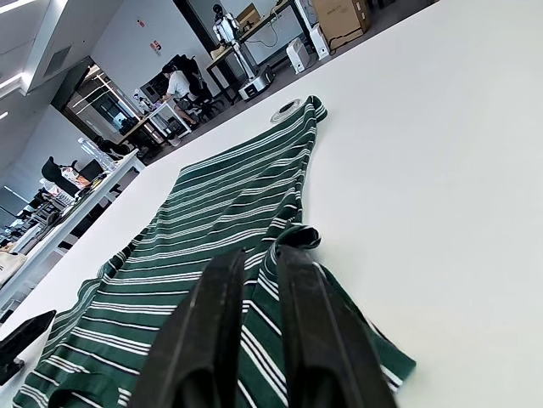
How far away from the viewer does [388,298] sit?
143mm

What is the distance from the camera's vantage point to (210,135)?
1.932 ft

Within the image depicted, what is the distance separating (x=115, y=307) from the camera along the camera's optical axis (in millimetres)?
305

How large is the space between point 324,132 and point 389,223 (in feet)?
0.547

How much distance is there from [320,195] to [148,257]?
0.824 feet

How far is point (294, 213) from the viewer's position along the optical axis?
226 millimetres

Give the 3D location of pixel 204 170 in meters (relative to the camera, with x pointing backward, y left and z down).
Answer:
(-0.463, 0.117, -0.093)

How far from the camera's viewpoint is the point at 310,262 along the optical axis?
80mm

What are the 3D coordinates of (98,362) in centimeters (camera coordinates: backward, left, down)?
(-24.7, 16.3, 13.4)

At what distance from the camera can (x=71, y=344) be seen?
29.4cm

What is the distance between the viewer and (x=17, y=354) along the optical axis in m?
0.350

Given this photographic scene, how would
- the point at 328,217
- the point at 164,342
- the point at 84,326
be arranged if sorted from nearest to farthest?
the point at 164,342
the point at 328,217
the point at 84,326

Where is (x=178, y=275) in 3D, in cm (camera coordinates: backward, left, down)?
(-27.4, 9.6, 5.7)

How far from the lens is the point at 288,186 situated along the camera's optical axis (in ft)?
0.865

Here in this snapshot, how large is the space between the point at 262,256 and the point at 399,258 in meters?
0.099

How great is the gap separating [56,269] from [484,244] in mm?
882

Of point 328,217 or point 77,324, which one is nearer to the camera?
point 328,217

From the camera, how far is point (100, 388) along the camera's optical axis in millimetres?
220

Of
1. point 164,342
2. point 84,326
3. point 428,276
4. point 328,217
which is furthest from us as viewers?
point 84,326

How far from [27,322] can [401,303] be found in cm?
49.6

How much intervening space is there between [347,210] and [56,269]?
0.793 metres

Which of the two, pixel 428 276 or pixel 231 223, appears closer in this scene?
pixel 428 276
